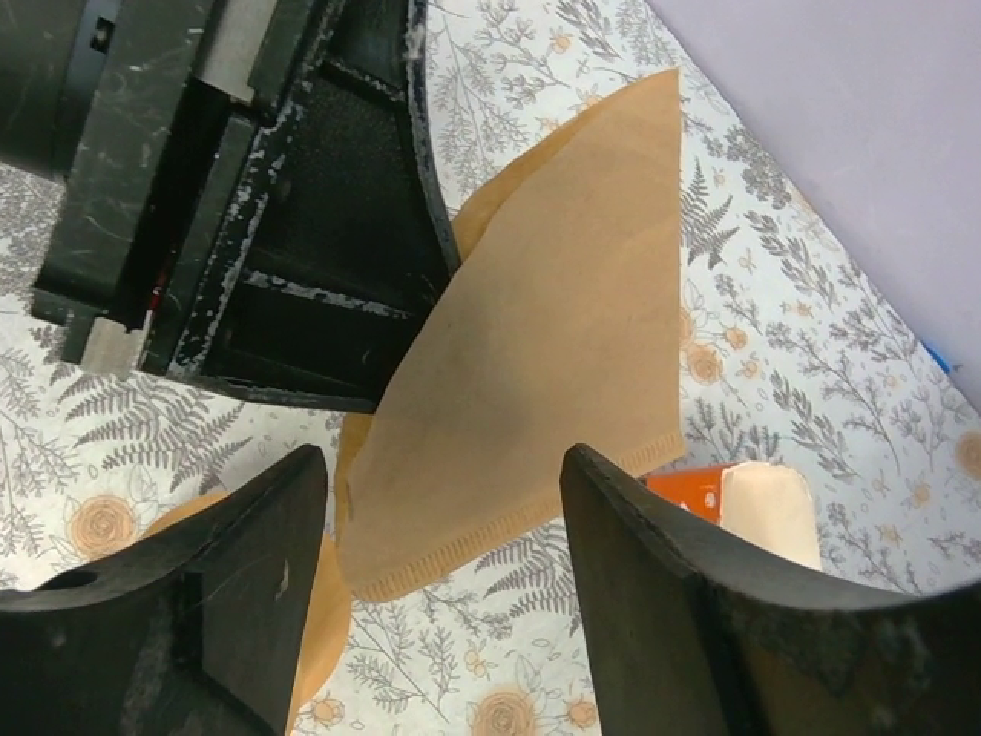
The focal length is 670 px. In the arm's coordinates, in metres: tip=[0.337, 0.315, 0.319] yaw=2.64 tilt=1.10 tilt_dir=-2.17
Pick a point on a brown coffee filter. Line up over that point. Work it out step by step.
Brown coffee filter: pixel (555, 353)
Spot straight below the gripper: (434, 461)
Offset right in the image ~ 0.029 m
Offset up in the image ~ 0.025 m
Image right, in the arm's axes = (cos(yaw), sin(yaw)) = (cos(2.64), sin(2.64)) = (-0.877, 0.481)
Image up, in the arm's axes = (-sin(yaw), cos(yaw)) = (-0.481, -0.877)
Move = offset right * image right + offset up * image up = 0.029 * (-0.877, 0.481) + 0.025 * (-0.481, -0.877) = (-0.037, -0.008) m
Target = tip + move = (0.337, 0.315) + (-0.037, -0.008) = (0.300, 0.307) m
Length of the move = sqrt((-0.037)**2 + (-0.008)**2) = 0.038 m
Already lined up (within 0.02 m)? 0.038 >= 0.02, so no
